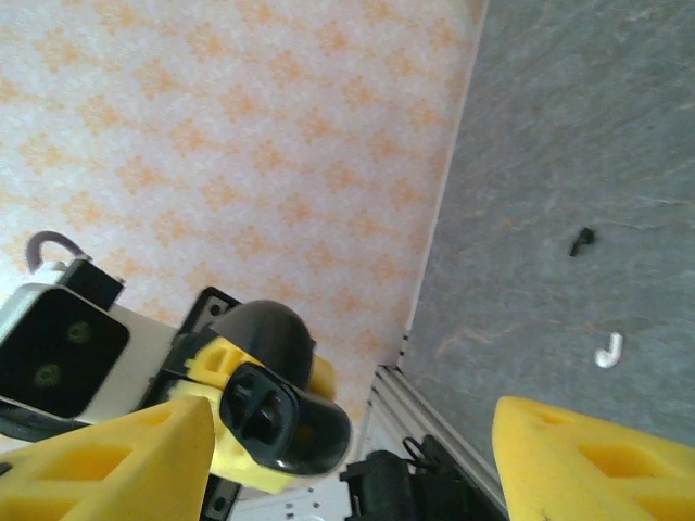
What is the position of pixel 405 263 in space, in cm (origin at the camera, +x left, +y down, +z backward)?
(-10.0, 1.2, -79.5)

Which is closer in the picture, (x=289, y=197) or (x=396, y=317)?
(x=289, y=197)

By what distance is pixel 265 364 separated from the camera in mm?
133

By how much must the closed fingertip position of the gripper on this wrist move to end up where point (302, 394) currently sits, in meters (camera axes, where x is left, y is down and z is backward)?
(0.016, 0.008, -0.039)

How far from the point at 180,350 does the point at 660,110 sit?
16.62 inches

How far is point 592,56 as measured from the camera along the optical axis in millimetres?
447

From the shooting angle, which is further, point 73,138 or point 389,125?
point 389,125

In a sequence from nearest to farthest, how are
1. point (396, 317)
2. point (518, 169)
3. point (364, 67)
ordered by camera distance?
point (518, 169)
point (364, 67)
point (396, 317)

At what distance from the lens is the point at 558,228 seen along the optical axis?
0.451m

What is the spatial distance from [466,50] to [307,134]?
1.085 feet

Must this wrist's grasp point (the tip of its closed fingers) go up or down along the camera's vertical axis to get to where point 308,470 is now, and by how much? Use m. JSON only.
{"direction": "down", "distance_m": 0.033}

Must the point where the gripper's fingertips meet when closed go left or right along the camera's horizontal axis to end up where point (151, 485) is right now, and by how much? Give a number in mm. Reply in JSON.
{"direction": "left", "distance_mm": 32}

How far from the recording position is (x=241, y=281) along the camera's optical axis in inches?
27.93

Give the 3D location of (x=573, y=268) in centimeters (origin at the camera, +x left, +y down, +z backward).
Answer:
(-22.2, 1.2, -42.2)

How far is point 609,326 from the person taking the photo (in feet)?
1.227

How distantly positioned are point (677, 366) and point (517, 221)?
0.237m

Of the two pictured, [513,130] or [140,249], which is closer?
[513,130]

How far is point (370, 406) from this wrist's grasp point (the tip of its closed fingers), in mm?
757

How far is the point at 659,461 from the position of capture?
6.4cm

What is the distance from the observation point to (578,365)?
1.306 feet

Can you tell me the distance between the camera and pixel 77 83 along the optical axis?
0.595 m

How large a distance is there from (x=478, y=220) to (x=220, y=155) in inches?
15.94

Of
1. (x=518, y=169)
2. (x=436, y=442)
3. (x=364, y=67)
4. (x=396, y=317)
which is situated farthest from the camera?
(x=396, y=317)

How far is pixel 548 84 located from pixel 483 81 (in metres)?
0.151

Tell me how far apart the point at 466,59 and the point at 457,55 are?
0.018 metres

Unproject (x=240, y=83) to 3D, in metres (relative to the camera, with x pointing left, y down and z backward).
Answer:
(0.174, -0.271, -0.659)

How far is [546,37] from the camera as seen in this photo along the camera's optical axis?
520 millimetres
